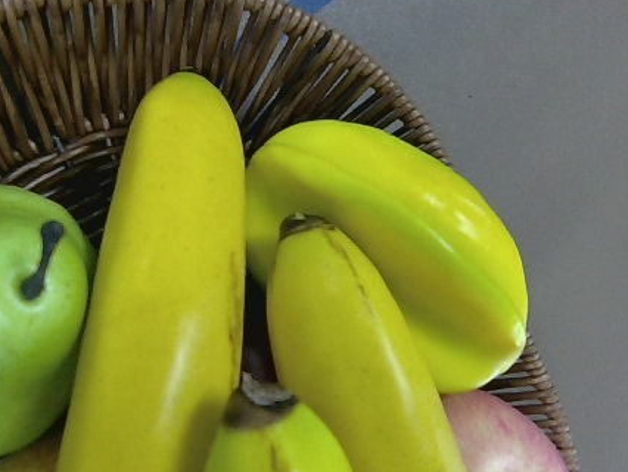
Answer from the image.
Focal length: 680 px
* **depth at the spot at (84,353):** 6.3 in.
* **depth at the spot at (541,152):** 12.2 in.
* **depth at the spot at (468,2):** 11.6 in.
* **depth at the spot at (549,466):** 8.6 in.
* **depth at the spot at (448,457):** 6.1 in.
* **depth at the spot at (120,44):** 8.4 in.
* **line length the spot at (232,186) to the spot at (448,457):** 3.5 in.
